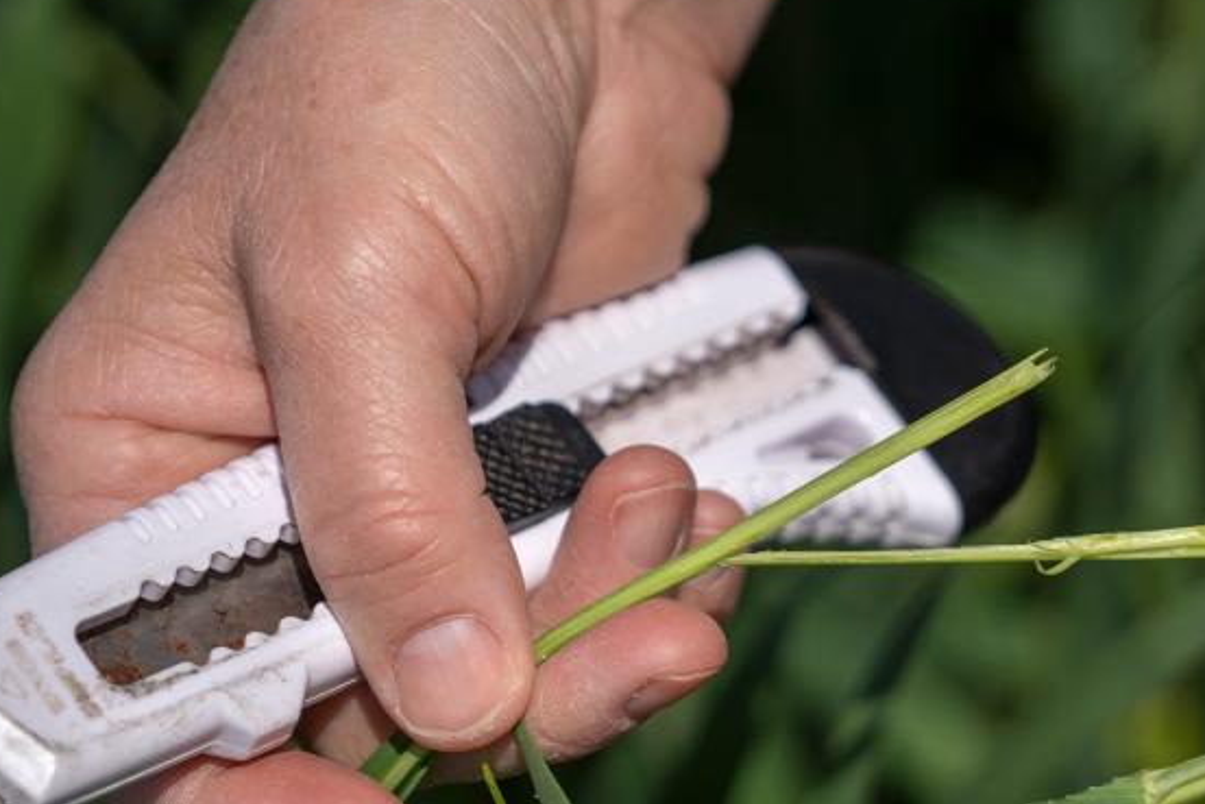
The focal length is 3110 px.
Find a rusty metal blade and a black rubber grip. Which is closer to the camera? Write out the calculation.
Rusty metal blade: at (205, 617), depth ≈ 33.2 cm
Black rubber grip: at (922, 367), depth ≈ 38.2 cm
Depths: 33.2 < 38.2
Closer: rusty metal blade
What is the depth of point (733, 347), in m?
0.379
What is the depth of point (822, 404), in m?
0.373
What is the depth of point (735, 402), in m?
0.380
